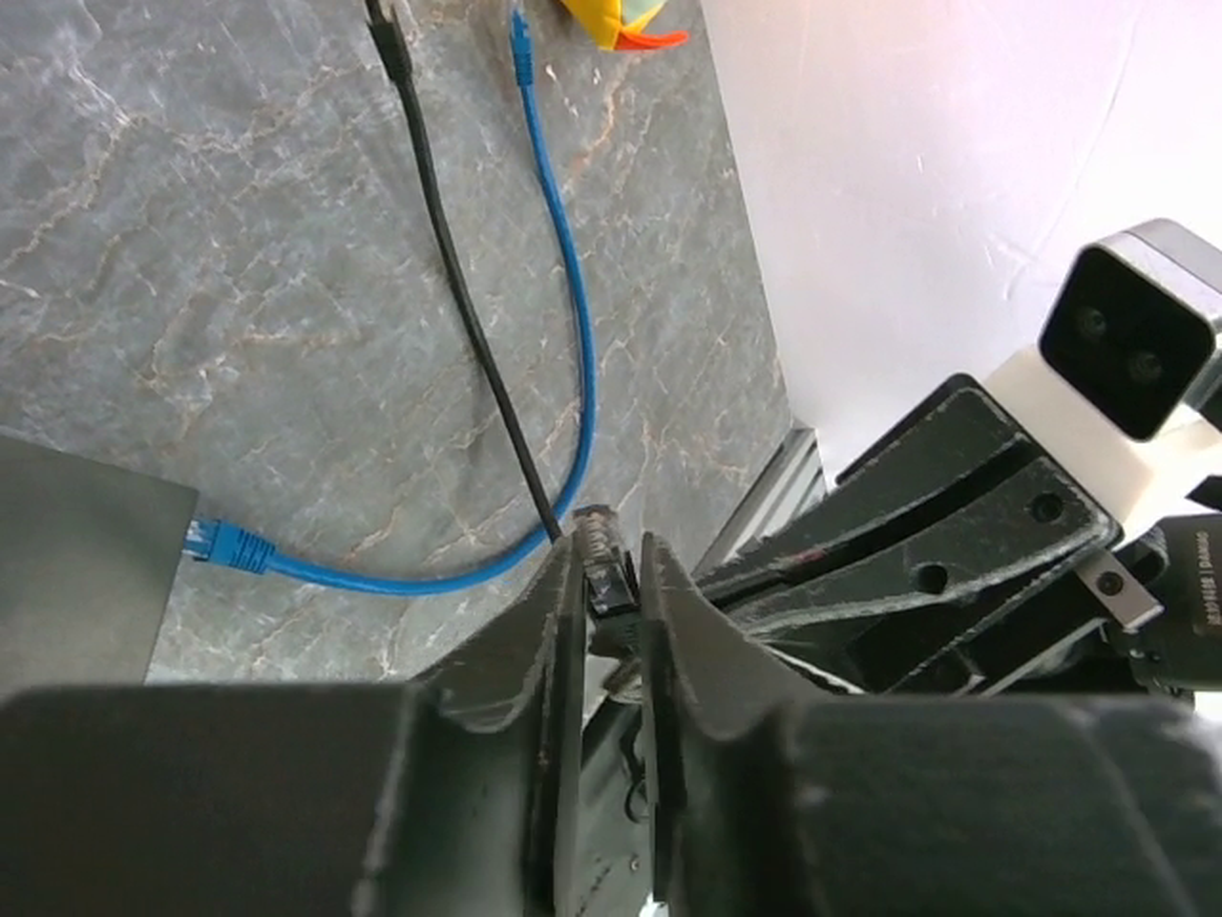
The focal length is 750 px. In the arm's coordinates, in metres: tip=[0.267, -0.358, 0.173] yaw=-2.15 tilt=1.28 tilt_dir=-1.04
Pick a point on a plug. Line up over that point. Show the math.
Plug: at (602, 566)
Going straight down, the gripper lands at: (605, 554)
Offset right in the image ≈ -0.002 m
Offset up in the image ≈ -0.002 m
Image right, in the arm's axes = (cos(yaw), sin(yaw)) = (cos(-2.15), sin(-2.15)) = (-0.547, -0.837)
Image up, in the arm's axes = (-sin(yaw), cos(yaw)) = (0.837, -0.547)
Move = offset right * image right + offset up * image up = -0.002 * (-0.547, -0.837) + (-0.002) * (0.837, -0.547) = (-0.001, 0.003) m
Target = tip + move = (0.267, -0.358) + (-0.001, 0.003) = (0.266, -0.355) m
Distance to move = sqrt((-0.001)^2 + 0.003^2) = 0.003 m
Lined up to begin with (within 0.02 m)? 0.003 < 0.02, so yes
